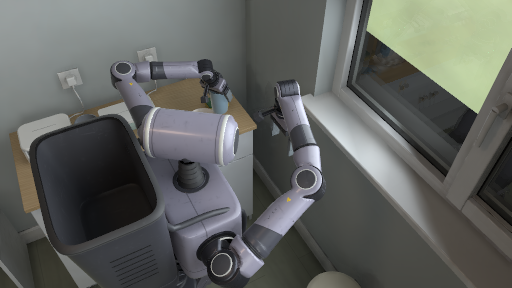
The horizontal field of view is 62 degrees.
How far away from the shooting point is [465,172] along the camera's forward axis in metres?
1.231

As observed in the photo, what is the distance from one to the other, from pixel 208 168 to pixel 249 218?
49.48 inches

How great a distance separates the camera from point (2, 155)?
1912 millimetres

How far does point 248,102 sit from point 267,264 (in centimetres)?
88.5

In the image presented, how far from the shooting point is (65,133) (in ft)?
3.636

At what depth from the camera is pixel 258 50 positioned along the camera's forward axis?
6.754 feet

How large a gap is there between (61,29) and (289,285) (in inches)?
61.35

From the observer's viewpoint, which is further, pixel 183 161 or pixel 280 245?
pixel 280 245

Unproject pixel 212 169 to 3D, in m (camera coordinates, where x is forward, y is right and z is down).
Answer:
(1.211, -0.122, 0.072)

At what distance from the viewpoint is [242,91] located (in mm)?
2374

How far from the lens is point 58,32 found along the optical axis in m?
1.681

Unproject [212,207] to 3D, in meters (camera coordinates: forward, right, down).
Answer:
(1.120, -0.113, 0.165)

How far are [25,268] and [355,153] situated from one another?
5.546 feet

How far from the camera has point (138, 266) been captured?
3.413 feet

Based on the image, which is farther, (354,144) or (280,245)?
(280,245)

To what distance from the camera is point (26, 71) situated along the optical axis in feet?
5.641

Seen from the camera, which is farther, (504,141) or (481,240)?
(481,240)

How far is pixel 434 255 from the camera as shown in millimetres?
1386

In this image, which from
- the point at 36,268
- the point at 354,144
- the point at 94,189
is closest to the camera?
the point at 94,189

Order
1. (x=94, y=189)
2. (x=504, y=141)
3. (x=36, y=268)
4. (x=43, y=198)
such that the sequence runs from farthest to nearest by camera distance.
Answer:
(x=36, y=268)
(x=94, y=189)
(x=504, y=141)
(x=43, y=198)

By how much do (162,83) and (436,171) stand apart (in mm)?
1299

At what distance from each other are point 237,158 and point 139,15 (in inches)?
29.49

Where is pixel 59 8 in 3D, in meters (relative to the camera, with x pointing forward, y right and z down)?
(1.624, -0.742, -0.512)
